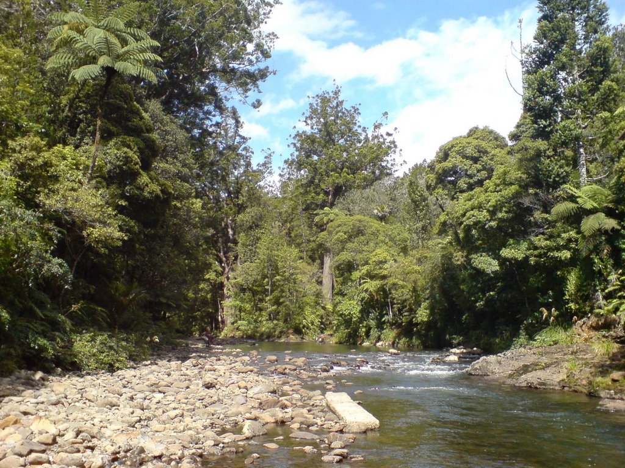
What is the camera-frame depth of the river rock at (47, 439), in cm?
711.7
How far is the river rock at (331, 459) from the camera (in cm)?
736.3
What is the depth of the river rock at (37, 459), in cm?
644.9
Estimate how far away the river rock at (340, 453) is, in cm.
753.5
